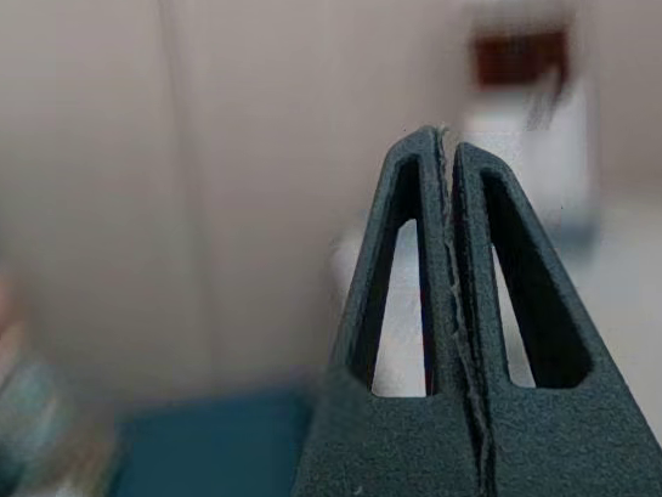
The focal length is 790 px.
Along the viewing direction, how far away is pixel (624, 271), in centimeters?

112.5

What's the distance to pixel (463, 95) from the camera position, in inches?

61.4

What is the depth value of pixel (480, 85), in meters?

1.339

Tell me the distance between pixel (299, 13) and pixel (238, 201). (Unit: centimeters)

37.5

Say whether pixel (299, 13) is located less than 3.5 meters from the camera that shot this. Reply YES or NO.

YES

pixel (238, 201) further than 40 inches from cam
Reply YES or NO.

YES

